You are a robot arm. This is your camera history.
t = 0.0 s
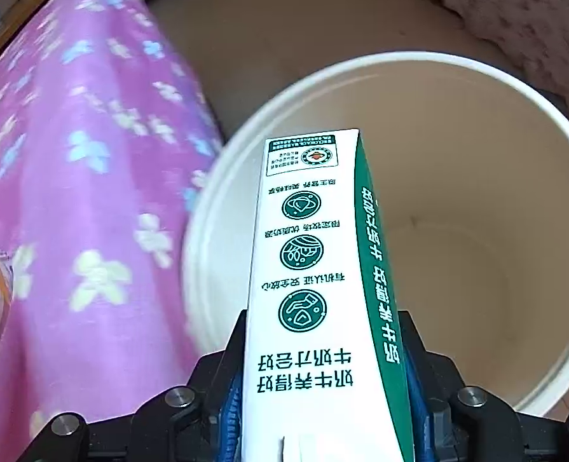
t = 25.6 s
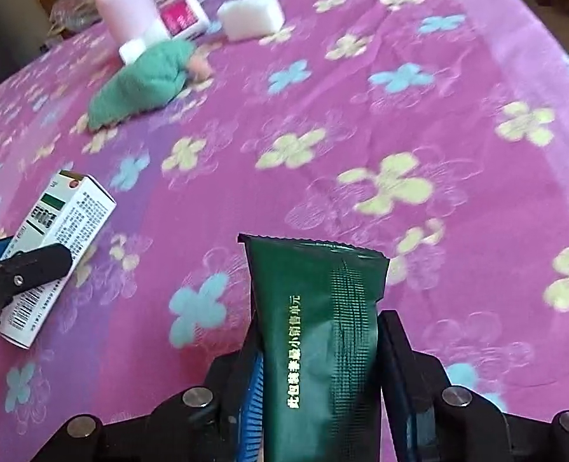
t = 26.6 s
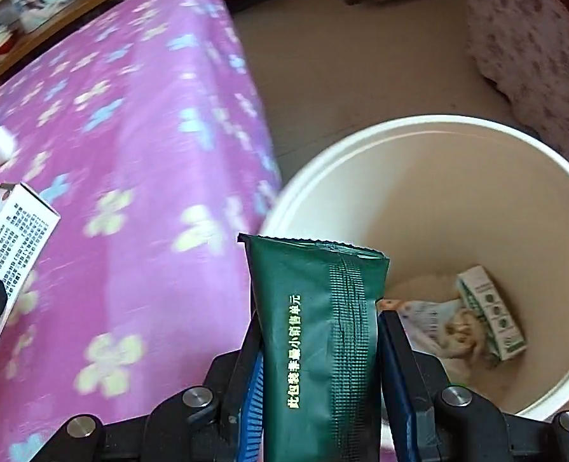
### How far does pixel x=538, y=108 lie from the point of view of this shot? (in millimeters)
about 609 mm

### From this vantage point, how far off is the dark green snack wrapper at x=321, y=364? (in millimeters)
about 98 mm

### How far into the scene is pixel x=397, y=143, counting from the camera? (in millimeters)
about 330 mm

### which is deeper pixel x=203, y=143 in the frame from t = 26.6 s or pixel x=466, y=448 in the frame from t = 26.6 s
pixel x=203, y=143 in the frame from t = 26.6 s

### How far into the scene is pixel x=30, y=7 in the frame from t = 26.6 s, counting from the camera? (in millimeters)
about 1174 mm

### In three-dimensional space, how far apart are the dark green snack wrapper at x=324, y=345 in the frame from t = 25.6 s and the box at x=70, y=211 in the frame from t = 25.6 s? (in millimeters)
about 167 mm

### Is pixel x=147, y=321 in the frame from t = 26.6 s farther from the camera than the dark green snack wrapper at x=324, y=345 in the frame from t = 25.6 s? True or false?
true

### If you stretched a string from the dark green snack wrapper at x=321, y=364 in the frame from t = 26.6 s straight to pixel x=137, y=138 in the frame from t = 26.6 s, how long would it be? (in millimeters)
about 251 mm

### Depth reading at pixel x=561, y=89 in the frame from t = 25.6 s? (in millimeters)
about 201 mm

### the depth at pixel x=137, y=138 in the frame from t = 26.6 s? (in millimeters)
about 288 mm

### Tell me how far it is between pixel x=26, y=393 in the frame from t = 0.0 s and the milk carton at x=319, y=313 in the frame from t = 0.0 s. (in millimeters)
about 183 mm

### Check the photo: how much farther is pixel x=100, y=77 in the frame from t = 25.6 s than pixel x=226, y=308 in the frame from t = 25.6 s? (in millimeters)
about 292 mm

